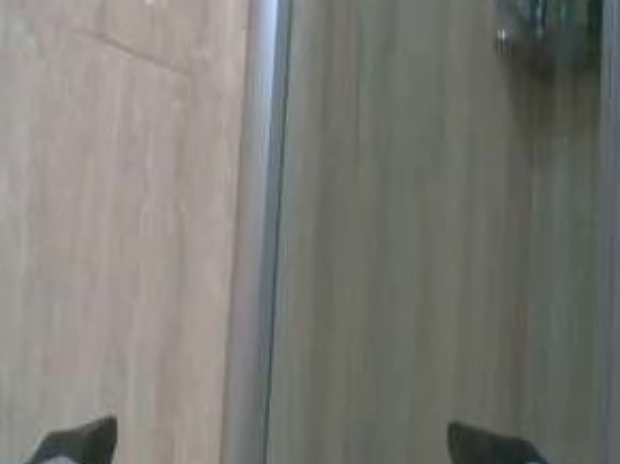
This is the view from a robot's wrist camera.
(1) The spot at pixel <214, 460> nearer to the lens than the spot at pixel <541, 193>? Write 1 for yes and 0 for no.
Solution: 0
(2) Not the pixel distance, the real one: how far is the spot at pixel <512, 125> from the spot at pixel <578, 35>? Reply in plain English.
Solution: ~7.8 cm
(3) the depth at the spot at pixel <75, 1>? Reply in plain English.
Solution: About 61.9 cm.
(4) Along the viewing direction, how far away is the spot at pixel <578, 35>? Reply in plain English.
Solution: Close to 61.8 cm.
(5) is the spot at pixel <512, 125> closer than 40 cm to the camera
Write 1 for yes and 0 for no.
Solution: 0
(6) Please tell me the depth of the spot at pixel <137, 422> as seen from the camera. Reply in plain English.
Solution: Close to 67.3 cm.
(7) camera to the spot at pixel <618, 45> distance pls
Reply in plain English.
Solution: It's about 59.1 cm away.
